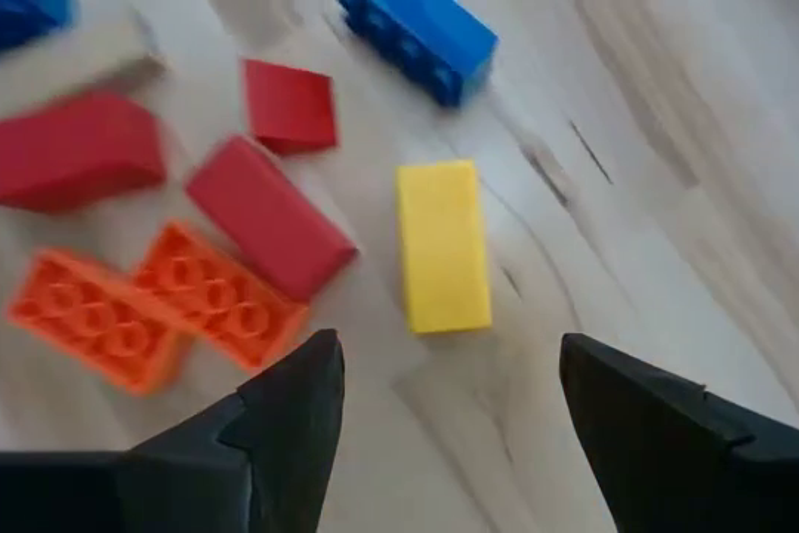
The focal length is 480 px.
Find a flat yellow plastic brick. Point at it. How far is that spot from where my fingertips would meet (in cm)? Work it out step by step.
Where the fingertips would meet: pixel (459, 353), depth ≈ 10.9 cm
Flat yellow plastic brick: pixel (444, 245), depth ≈ 17.3 cm
Forward = object depth - fingertip depth = 17.3 - 10.9 = 6.4 cm
Right of the fingertips ≈ 0.1 cm
Down from the fingertips ≈ -2.8 cm
Straight-line distance = √(forward² + right² + down²) = √(6.4² + 0.1² + (-2.8)²) = 7.0 cm
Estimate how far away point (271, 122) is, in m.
0.188
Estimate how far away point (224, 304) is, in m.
0.184
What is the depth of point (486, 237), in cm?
20.2
